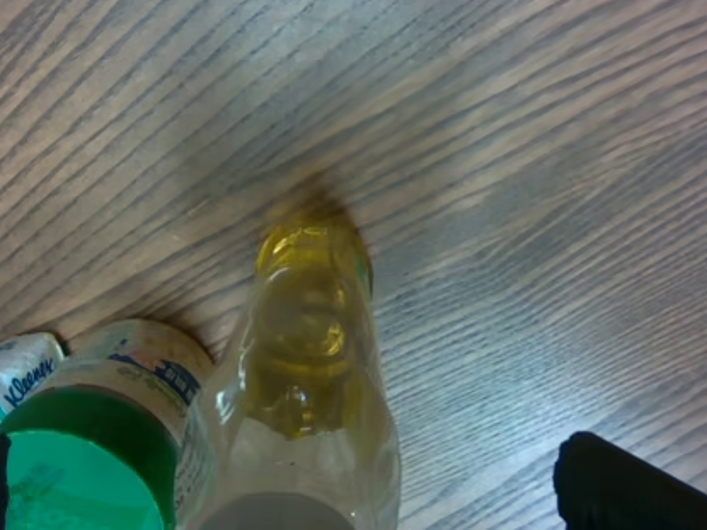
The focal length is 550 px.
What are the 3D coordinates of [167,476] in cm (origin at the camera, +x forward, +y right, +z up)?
(16.5, -5.7, -6.5)

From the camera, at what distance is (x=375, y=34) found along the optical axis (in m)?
0.199

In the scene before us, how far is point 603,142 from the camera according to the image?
0.213 meters

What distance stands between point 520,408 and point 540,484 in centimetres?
4.1

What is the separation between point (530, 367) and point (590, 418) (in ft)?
0.119

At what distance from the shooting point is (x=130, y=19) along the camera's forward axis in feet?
0.637

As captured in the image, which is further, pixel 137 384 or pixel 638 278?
pixel 638 278

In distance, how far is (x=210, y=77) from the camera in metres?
0.201

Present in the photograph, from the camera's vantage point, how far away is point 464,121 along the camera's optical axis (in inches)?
8.23

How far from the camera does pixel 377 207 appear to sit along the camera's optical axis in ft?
0.714

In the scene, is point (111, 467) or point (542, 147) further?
point (542, 147)

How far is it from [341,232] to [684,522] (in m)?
0.151

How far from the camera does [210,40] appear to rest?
197mm

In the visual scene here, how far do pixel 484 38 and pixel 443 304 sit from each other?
0.102 m

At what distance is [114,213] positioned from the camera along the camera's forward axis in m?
0.215

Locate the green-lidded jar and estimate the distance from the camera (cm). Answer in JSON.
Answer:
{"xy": [87, 483], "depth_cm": 15.5}

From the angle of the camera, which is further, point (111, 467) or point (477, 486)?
point (477, 486)

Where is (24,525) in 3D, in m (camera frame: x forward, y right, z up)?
(0.160, -0.101, -0.080)
